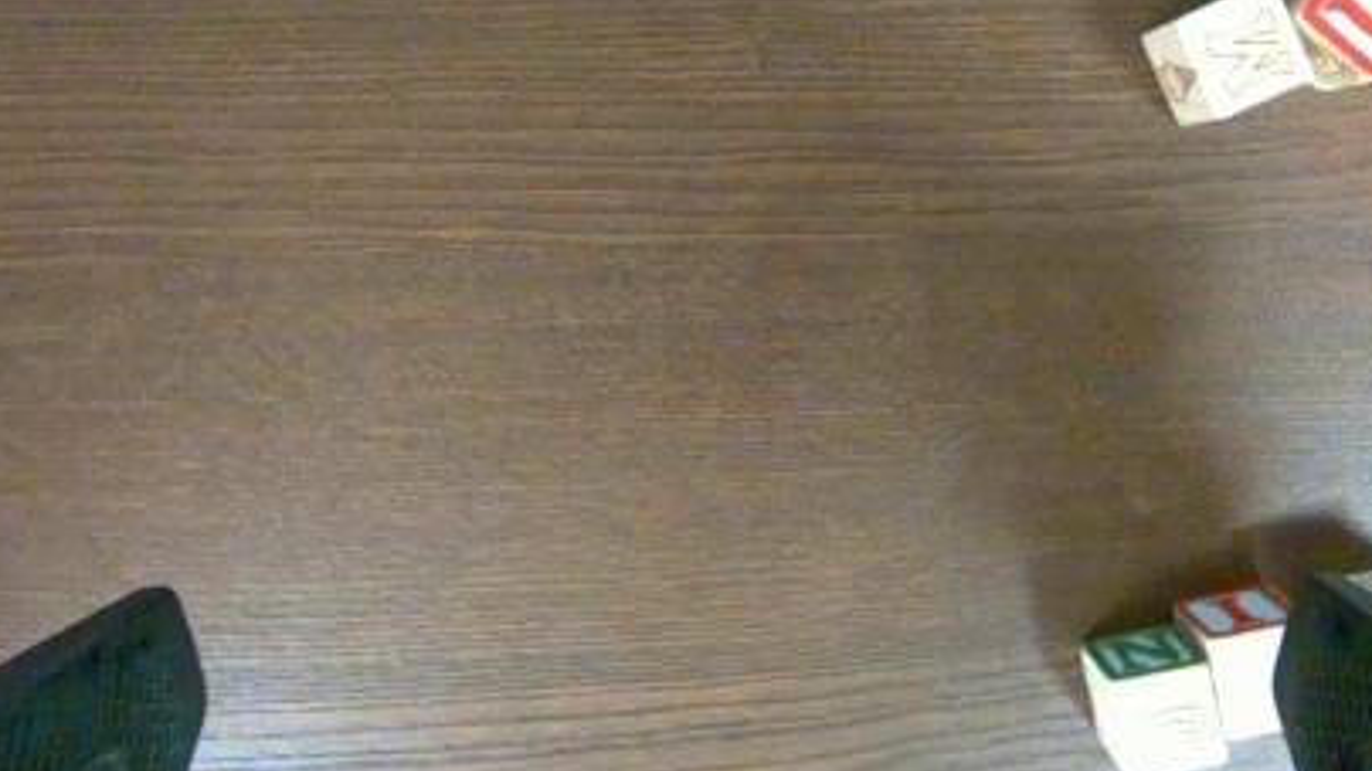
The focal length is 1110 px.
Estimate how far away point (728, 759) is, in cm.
34.4
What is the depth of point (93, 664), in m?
0.080
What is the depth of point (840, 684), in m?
0.343
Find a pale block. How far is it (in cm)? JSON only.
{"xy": [1146, 677], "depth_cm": 31.1}
